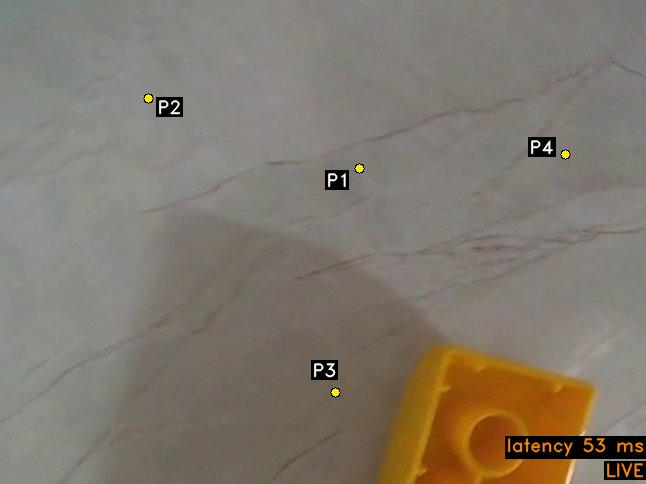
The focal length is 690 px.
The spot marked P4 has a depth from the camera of 15 cm.
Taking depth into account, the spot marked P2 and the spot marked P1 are 4 cm apart.
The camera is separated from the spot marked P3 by 14 cm.
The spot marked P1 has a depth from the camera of 14 cm.
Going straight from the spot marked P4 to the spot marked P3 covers 7 cm.
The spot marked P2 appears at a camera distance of 14 cm.
